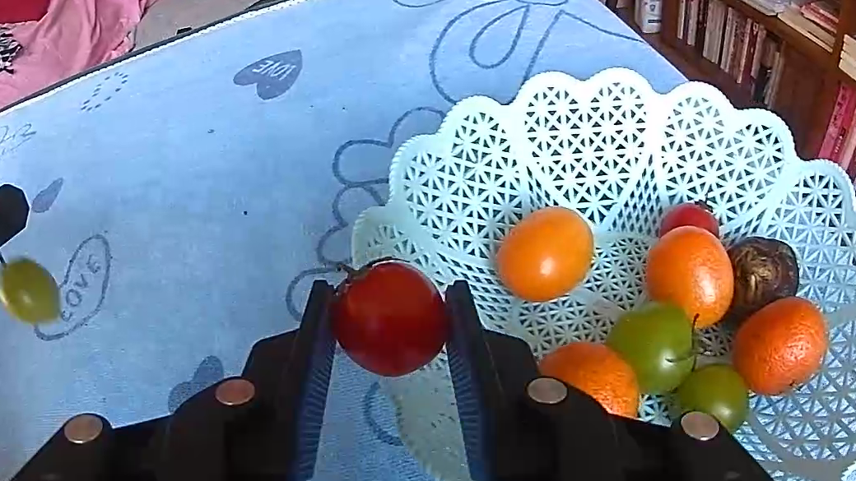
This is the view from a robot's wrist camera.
Query: The red tomato at x=389, y=316 less wide than 5.7 centimeters?
Result: yes
Query: hey which is further back, the green tomato at x=654, y=335 or the red tomato at x=389, y=316
Result: green tomato
Query: Work out how far the white lattice basket at x=608, y=149 is from the camera's viewpoint. Use centimeters.
Result: 23.2
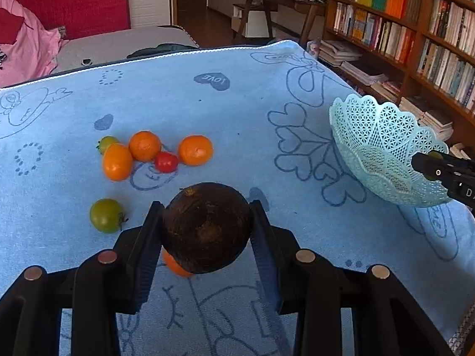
Query: The orange at x=145, y=146 less wide than 5 centimeters?
Result: yes
Query: hey which is further back, the red tomato at x=165, y=162 or the dark brown fruit at x=207, y=219
Result: red tomato
Query: Work out how far the orange at x=145, y=146 is from the camera's viewpoint. Use centimeters.
Result: 29.6
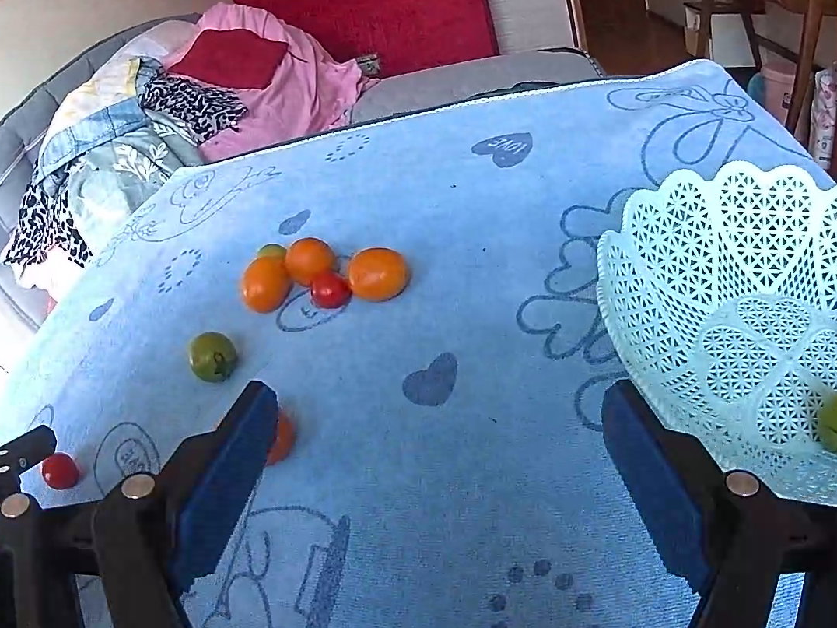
Query: hey which is further back, the small red tomato at x=330, y=293 or the pale lattice basket at x=737, y=282
Result: small red tomato
Query: Work out how far the orange at x=378, y=272 is from the camera's viewpoint. Use centimeters.
Result: 31.4
